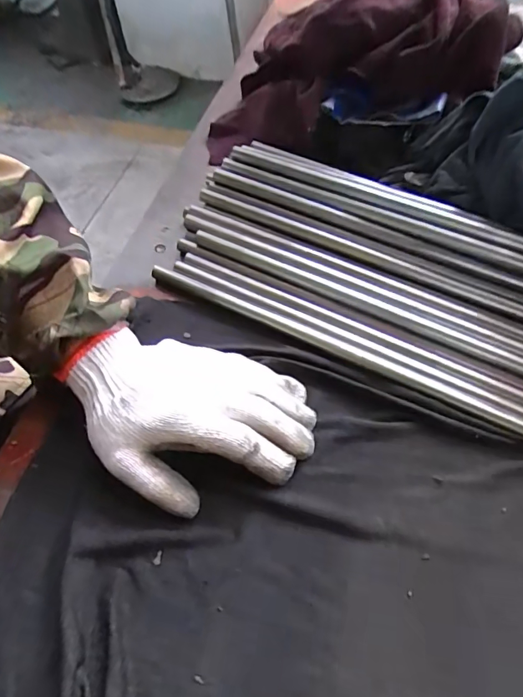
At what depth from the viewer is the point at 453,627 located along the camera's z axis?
26.7 cm

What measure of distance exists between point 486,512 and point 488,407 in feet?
0.26

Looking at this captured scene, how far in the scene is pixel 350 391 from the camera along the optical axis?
35.6 cm

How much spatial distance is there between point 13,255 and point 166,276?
0.470ft

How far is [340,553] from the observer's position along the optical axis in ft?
0.96

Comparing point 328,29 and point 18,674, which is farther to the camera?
point 328,29

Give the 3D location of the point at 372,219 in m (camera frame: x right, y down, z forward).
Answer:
(0.105, -0.121, 0.419)

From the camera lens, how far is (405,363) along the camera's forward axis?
36.3 centimetres

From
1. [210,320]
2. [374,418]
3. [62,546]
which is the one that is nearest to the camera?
[62,546]

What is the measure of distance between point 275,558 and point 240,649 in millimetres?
56

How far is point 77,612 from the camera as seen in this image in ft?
0.88

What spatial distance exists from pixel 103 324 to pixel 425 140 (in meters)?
0.38

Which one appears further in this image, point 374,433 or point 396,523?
point 374,433

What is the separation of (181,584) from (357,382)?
0.20 meters

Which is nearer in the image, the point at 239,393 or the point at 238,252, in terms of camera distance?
the point at 239,393

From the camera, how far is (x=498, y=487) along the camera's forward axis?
31.1 centimetres

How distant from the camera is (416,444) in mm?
331

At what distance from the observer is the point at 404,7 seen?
0.51 m

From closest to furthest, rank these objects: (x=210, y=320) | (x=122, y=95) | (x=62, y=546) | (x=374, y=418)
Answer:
(x=62, y=546) → (x=374, y=418) → (x=210, y=320) → (x=122, y=95)

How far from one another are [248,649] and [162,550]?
82mm

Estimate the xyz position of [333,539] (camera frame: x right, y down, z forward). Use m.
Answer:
(0.050, 0.132, 0.299)

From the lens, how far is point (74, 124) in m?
1.82

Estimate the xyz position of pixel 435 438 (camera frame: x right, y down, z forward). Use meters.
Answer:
(0.133, 0.069, 0.332)
